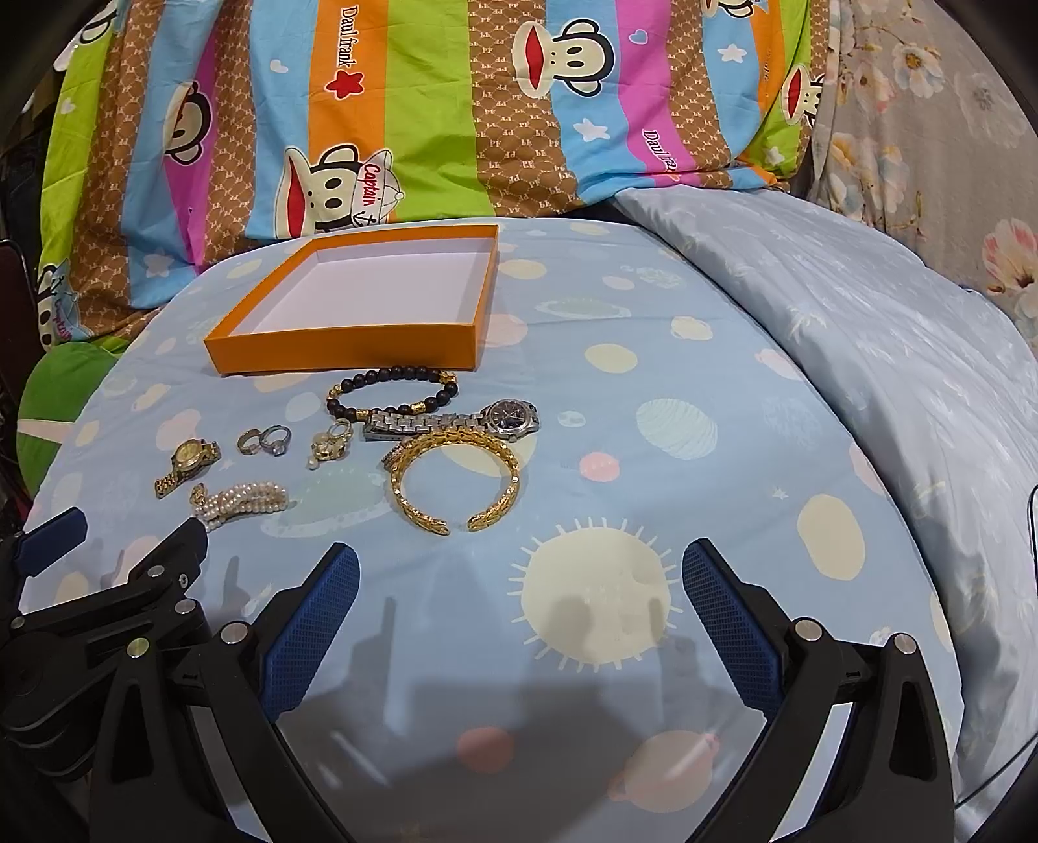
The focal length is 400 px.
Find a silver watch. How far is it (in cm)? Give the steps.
Location: (506, 419)
Edge pixels: (367, 420), (538, 420)
Size in the image = 538 - 367 = 171 px
True size ~ 9.0 cm
Depth = focal length * true size / size in the image = 400 * 9.0 / 171 = 21.1 cm
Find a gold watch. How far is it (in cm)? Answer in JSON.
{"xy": [193, 454], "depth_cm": 17.8}
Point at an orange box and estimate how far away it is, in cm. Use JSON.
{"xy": [373, 297], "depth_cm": 31.4}
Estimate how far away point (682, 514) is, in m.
0.176
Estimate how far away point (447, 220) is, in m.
0.475
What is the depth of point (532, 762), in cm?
10.5
